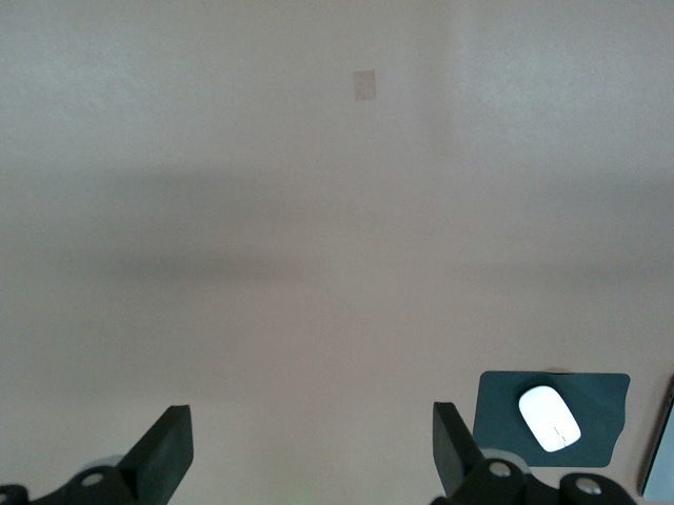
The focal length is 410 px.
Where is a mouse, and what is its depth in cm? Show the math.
Position in the image: (550, 418)
Opposite edges: (530, 428), (567, 406)
Span in the image = √((567 - 530)² + (428 - 406)²) = 43 px
Actual span ≈ 5.7 cm
Depth = focal length · actual span / span in the image = 410 · 5.7 / 43 = 54.3 cm
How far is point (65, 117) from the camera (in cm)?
45.4
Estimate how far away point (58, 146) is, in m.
0.463
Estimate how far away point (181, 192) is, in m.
0.478
